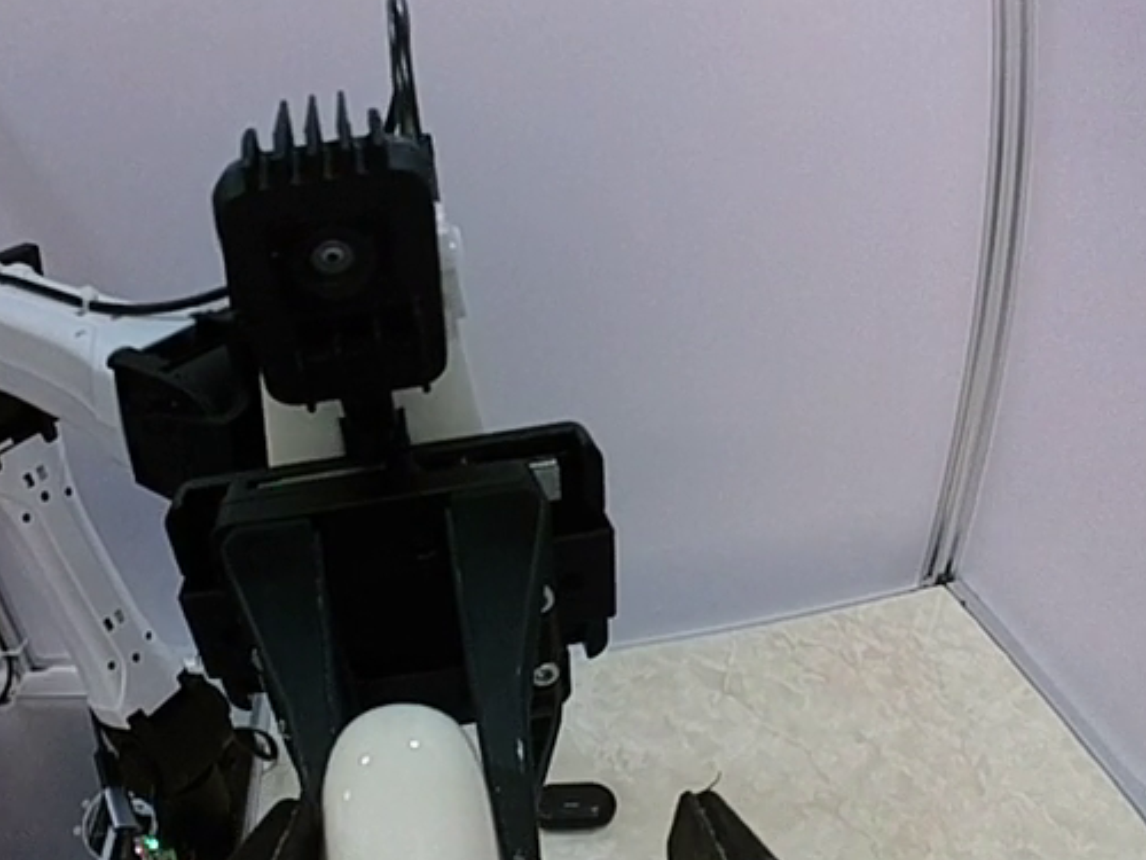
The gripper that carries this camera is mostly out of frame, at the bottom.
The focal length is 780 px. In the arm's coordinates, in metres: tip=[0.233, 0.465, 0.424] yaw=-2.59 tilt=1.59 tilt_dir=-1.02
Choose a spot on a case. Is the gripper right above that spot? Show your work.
Case: at (413, 849)
Going straight down, the gripper lands at: (496, 836)
Offset right in the image ≈ -0.009 m
Offset up in the image ≈ -0.007 m
Image right, in the arm's axes = (cos(yaw), sin(yaw)) = (cos(-2.59), sin(-2.59)) = (-0.852, -0.524)
Image up, in the arm's axes = (-sin(yaw), cos(yaw)) = (0.524, -0.852)
Move = offset right * image right + offset up * image up = -0.009 * (-0.852, -0.524) + (-0.007) * (0.524, -0.852) = (0.004, 0.011) m
Goal = tip + move = (0.233, 0.465) + (0.004, 0.011) = (0.237, 0.476) m
Distance to move = sqrt(0.004^2 + 0.011^2) = 0.012 m
Lined up (within 0.02 m)? 0.012 < 0.02, so yes
